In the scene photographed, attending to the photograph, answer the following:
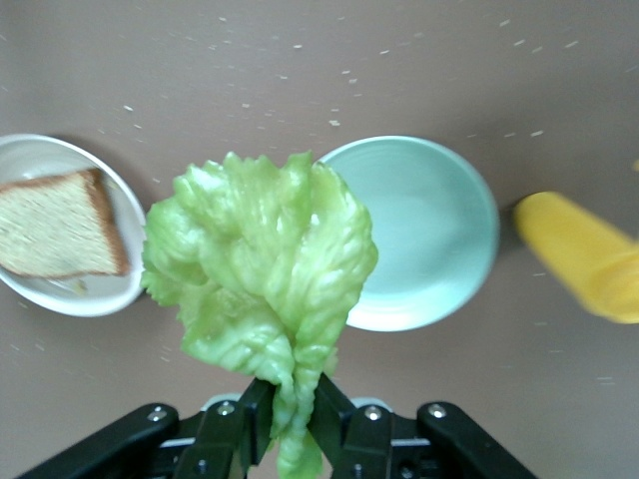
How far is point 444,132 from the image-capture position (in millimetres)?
346

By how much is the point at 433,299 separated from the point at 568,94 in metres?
0.22

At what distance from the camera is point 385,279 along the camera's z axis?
0.40 meters

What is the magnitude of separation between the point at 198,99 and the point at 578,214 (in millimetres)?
336

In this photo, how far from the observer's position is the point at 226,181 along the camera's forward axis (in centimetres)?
11.6

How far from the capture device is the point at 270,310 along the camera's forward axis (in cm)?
12.8

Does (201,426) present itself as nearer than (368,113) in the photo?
Yes

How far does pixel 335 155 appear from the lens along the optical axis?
33.6 cm

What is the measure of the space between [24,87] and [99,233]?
15.2 cm

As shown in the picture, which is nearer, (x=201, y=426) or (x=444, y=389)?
(x=201, y=426)

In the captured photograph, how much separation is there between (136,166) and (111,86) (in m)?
0.08

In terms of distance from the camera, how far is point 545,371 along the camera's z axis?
43.5 cm

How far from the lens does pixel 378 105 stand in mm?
342

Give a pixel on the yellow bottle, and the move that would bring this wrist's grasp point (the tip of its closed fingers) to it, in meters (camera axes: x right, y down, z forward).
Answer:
(581, 256), offset (0.182, -0.049, 0.089)

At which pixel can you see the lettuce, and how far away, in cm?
(262,290), 12.1 cm

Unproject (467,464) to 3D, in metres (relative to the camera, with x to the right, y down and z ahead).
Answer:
(0.034, 0.053, 0.091)

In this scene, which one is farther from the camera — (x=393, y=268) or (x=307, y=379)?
(x=393, y=268)

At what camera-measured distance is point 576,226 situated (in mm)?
278

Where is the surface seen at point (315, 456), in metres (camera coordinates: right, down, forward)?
(-0.002, 0.051, 0.090)
